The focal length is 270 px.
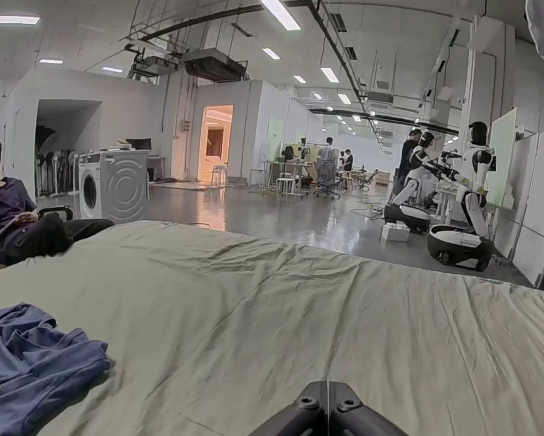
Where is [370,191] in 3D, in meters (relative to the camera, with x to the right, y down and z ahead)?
(2.413, -0.717, 6.402)

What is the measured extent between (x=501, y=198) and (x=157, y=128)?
25.948 ft

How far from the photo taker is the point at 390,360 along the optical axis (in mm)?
369

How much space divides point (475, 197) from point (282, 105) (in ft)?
20.37

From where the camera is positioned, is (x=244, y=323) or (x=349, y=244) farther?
(x=349, y=244)

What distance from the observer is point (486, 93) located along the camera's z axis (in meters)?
4.03

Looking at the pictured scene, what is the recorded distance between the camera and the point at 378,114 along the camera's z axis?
649.7 cm

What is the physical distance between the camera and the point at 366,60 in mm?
6517

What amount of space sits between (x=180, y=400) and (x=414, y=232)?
3.75 meters

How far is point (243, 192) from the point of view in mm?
6115

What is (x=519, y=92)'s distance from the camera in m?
3.91

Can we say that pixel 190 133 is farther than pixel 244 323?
Yes

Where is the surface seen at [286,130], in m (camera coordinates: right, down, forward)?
(0.332, -2.447, 7.339)

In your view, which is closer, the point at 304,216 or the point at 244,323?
the point at 244,323

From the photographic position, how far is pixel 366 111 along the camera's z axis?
654.9 centimetres

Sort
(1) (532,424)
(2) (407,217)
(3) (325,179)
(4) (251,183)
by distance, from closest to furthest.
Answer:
(1) (532,424) < (2) (407,217) < (3) (325,179) < (4) (251,183)

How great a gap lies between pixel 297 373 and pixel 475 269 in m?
2.64

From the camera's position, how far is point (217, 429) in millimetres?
249

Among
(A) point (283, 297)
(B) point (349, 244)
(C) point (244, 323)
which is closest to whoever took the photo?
(C) point (244, 323)

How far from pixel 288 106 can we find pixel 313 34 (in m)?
2.16

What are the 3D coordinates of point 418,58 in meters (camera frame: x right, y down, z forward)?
(3.475, -4.426, 5.654)

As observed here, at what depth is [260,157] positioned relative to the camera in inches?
277.38

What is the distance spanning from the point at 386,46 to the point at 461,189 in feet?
18.63
